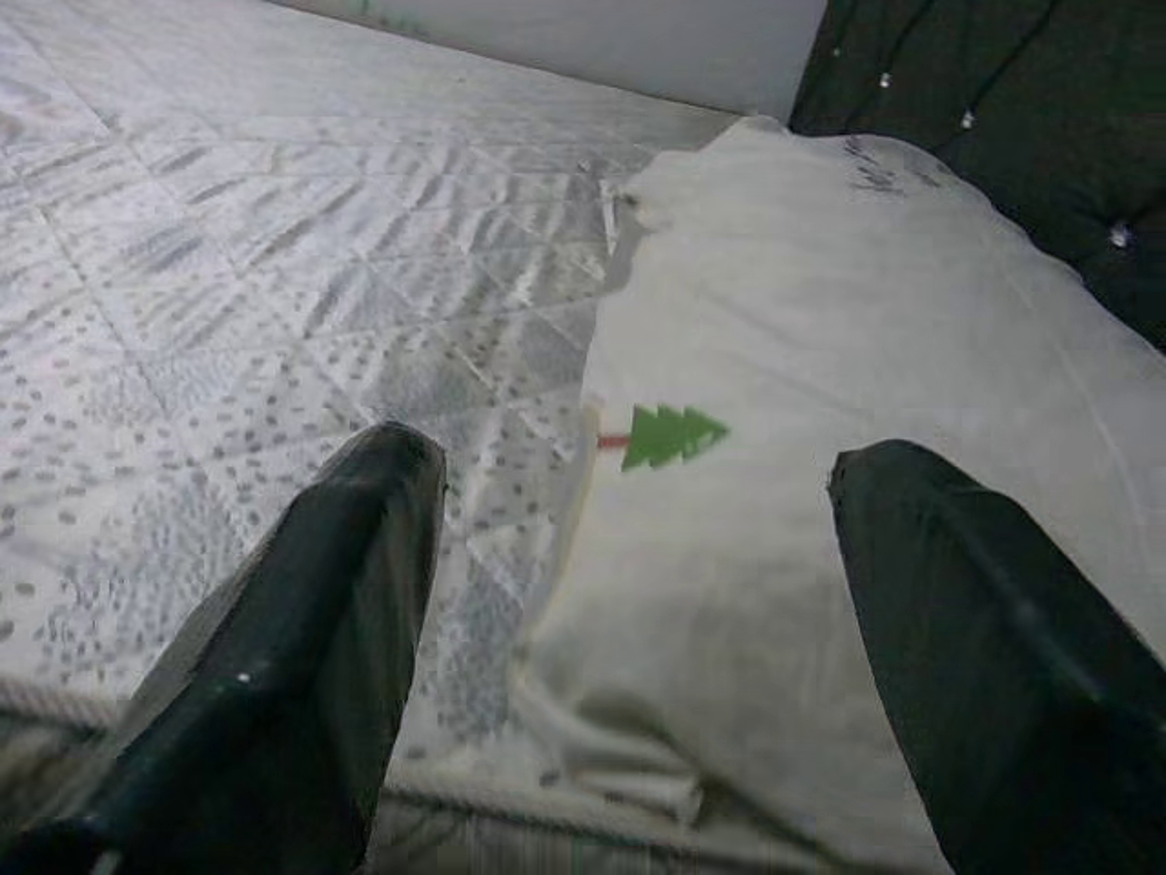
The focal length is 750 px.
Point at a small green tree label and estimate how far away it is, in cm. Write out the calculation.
Position in the image: (673, 436)
Edge pixels: (597, 442), (728, 427)
Span in pixels = sqrt((728 - 597)^2 + (442 - 427)^2) = 132 px
True span ≈ 6.0 cm
Distance = focal length * true span / span in pixels = 750 * 6.0 / 132 = 34.1 cm
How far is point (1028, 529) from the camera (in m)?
0.074
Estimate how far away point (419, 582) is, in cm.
9.2
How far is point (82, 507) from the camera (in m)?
0.359
